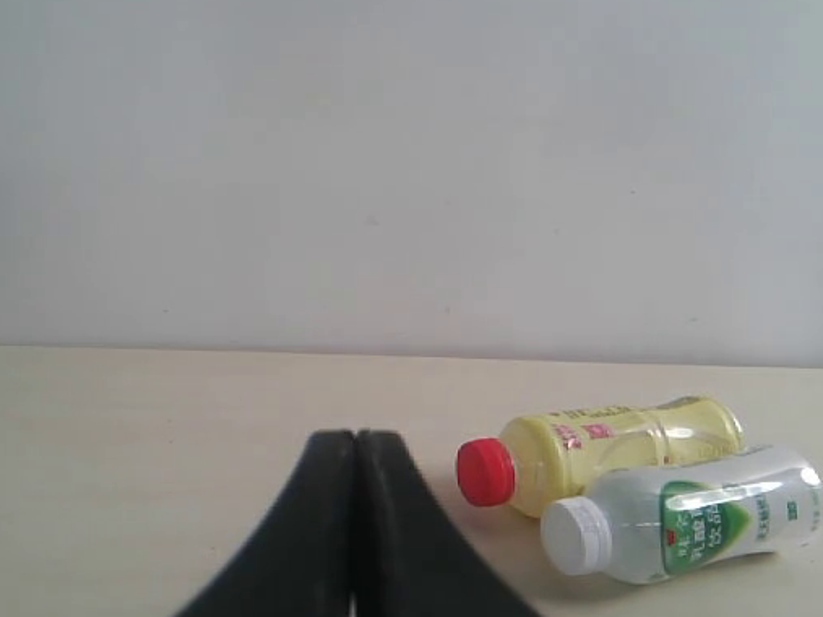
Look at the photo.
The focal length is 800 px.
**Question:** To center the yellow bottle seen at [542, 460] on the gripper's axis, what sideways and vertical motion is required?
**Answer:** 114 millimeters to the right; 204 millimeters down.

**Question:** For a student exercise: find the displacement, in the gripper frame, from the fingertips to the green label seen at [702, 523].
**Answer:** 191 millimeters to the right; 212 millimeters down; 269 millimeters forward.

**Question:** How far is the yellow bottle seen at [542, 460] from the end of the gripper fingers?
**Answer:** About 395 millimeters.

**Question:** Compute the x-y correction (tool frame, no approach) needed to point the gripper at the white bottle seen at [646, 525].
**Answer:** 157 millimeters to the right; 207 millimeters down.

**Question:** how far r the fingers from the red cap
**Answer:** About 389 millimeters.

